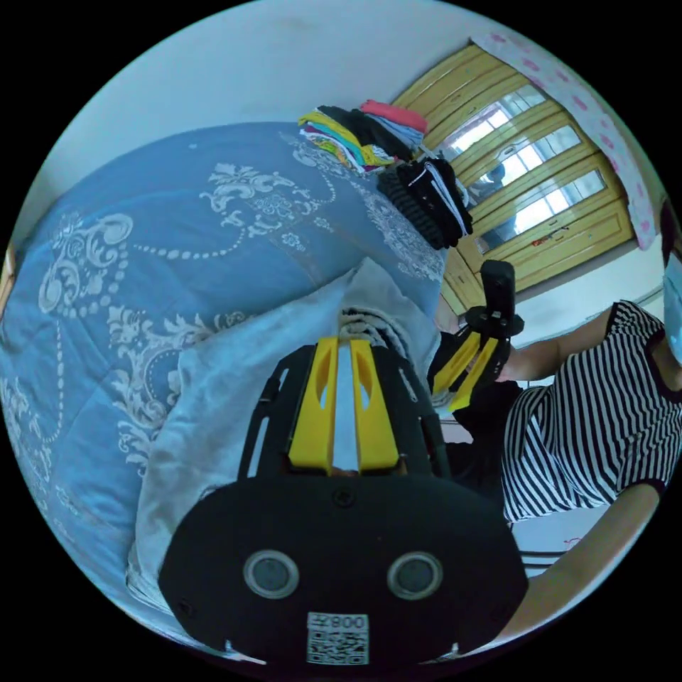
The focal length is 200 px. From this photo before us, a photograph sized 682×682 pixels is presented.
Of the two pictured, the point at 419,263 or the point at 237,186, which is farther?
the point at 419,263

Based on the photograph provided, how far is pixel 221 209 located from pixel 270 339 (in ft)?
1.077

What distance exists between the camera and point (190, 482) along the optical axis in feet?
0.564

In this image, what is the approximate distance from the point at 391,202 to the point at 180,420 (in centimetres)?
101.6

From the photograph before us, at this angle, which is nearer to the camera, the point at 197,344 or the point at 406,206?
the point at 197,344

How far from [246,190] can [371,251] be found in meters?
0.388

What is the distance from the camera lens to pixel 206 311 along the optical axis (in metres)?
0.276

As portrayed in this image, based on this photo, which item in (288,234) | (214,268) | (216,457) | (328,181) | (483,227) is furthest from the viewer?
(483,227)

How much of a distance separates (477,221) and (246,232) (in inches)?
75.04

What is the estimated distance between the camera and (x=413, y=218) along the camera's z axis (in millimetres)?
759

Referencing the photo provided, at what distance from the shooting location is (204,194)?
30.4 cm

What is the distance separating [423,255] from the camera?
2.426 ft

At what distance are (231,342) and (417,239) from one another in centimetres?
82.4

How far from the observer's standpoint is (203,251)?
290mm

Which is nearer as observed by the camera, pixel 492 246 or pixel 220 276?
pixel 220 276

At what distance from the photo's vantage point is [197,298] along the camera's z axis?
27.1 centimetres

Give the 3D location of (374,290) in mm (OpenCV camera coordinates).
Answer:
(66, -129, 447)

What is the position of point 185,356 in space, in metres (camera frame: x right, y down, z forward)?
(-0.215, 0.013, 0.216)

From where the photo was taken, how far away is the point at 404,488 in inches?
1.89

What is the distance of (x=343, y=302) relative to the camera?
1.286ft

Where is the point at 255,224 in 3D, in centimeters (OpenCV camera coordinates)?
(-19.9, -26.9, 36.5)

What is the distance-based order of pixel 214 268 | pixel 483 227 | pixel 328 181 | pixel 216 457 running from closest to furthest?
pixel 216 457
pixel 214 268
pixel 328 181
pixel 483 227

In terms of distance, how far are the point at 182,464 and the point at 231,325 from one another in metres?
0.222
